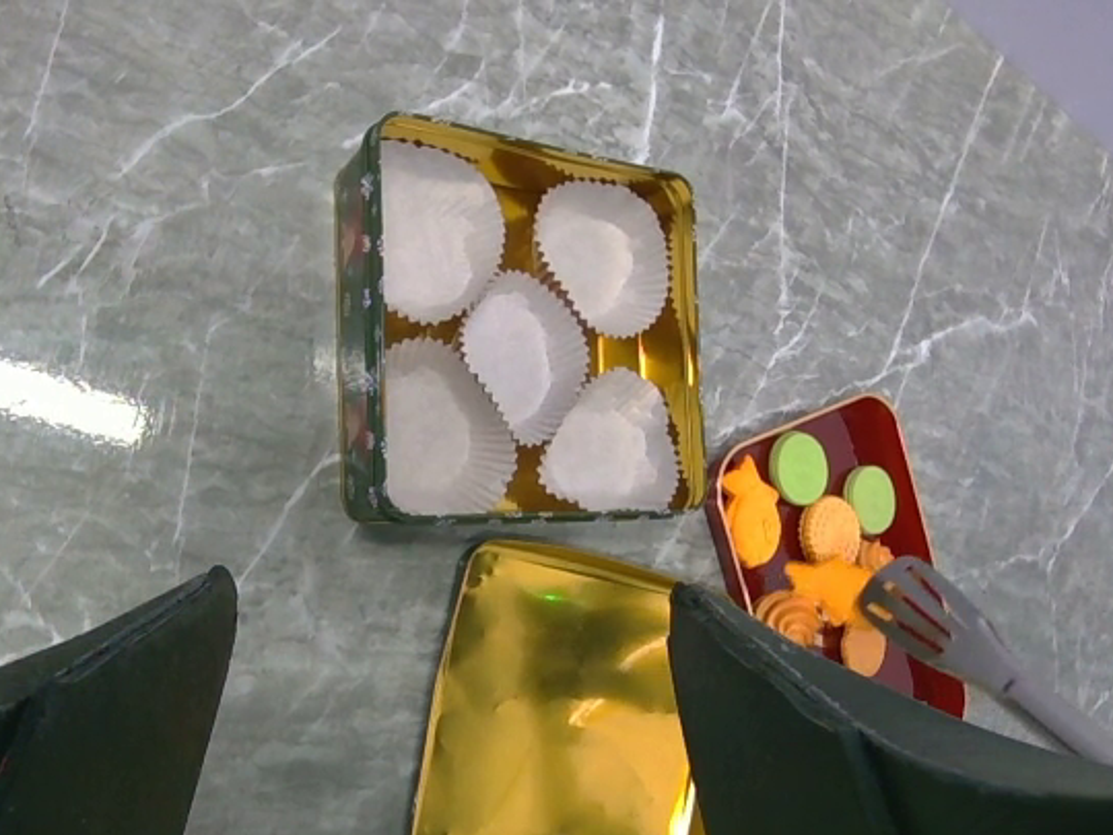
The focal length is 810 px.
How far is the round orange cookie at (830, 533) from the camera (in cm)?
49.6
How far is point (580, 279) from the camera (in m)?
0.398
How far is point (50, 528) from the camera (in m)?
0.312
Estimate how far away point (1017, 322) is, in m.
0.625
